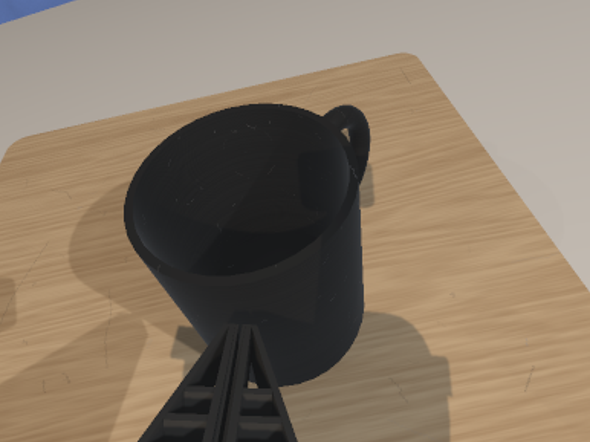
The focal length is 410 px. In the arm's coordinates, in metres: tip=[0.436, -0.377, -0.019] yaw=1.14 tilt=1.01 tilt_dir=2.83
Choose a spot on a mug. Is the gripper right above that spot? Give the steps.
Mug: at (257, 219)
Spot straight below the gripper: (285, 415)
Gap right in the picture ≈ -0.014 m
Gap up in the picture ≈ 0.085 m
Picture right, in the arm's axes = (cos(yaw), sin(yaw)) = (cos(1.14), sin(1.14)) = (0.418, 0.909)
Picture up, in the arm's axes = (-sin(yaw), cos(yaw)) = (-0.909, 0.418)
Move = gap right × picture right + gap up × picture up = -0.014 × (0.418, 0.909) + 0.085 × (-0.909, 0.418) = (-0.083, 0.023) m
Goal = tip + move = (0.436, -0.377) + (-0.083, 0.023) = (0.353, -0.354) m
Distance to move = √((-0.083)² + 0.023²) = 0.086 m
Lined up (within 0.02 m)? 0.086 ≥ 0.02, so no
